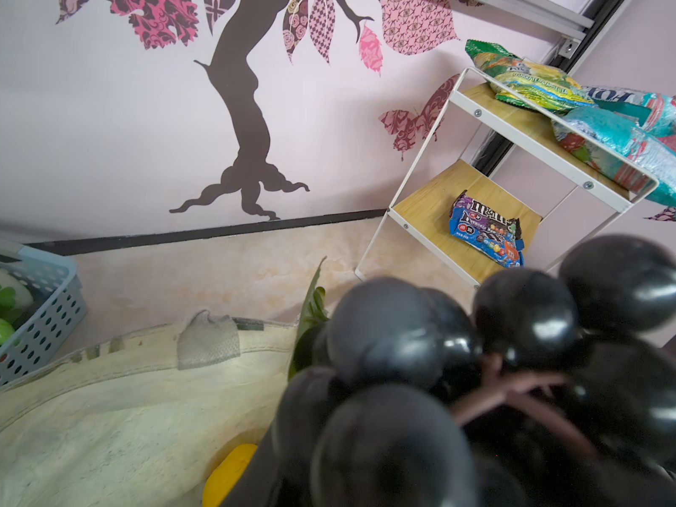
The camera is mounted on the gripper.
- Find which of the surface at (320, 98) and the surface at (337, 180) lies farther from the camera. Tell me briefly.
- The surface at (337, 180) is the farther one.
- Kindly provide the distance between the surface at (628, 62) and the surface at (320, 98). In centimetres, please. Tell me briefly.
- Around 56.4 cm, point to point.
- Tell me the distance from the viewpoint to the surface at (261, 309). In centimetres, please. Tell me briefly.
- 45.7 cm, roughly.
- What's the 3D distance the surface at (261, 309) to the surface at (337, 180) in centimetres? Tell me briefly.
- About 30.0 cm apart.
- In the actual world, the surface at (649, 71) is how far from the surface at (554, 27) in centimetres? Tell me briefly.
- About 18.0 cm, straight-line.
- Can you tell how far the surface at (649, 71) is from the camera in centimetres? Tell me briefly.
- 46.7 cm.
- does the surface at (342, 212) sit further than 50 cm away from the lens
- Yes
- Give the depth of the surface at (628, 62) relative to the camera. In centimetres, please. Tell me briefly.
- Close to 48.8 cm.
